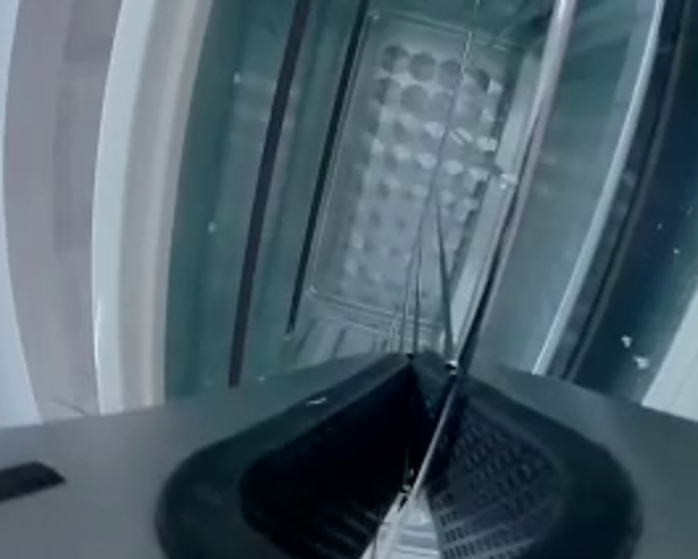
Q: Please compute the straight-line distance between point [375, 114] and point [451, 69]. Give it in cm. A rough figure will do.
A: 8 centimetres.
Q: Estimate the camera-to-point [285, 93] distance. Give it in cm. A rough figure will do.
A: 18 centimetres.
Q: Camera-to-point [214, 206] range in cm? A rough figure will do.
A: 18 centimetres.
